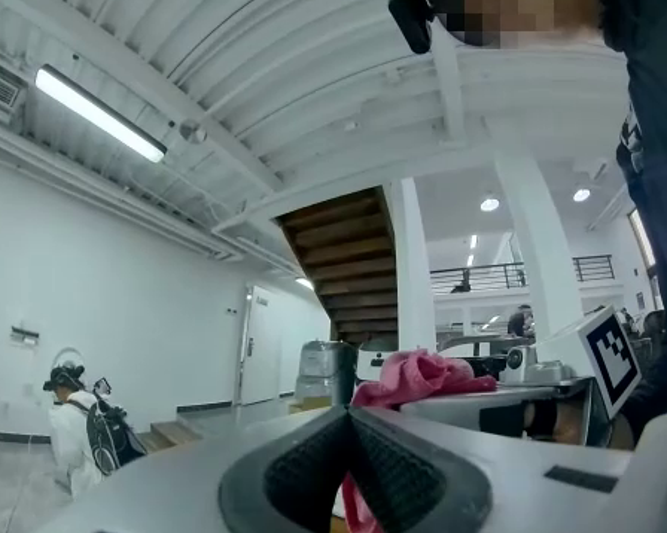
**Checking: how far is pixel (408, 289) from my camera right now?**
1544 mm

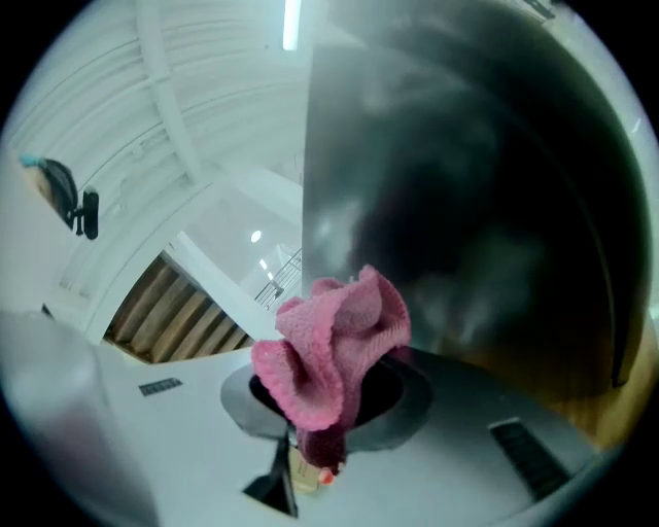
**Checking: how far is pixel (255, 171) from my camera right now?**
1286 mm

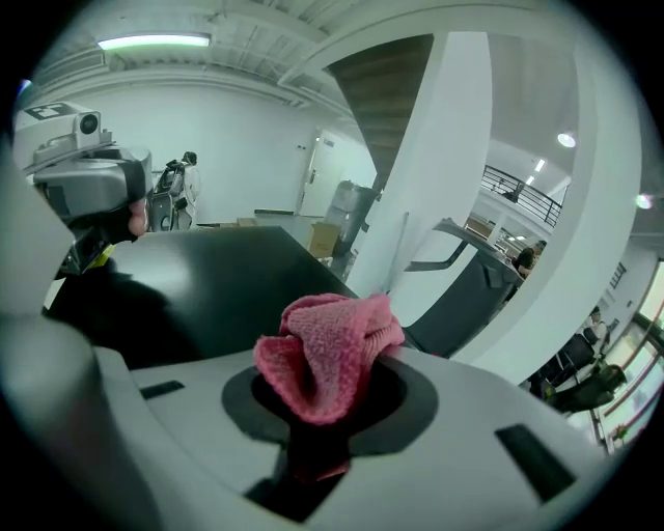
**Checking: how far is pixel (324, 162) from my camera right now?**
3271 mm

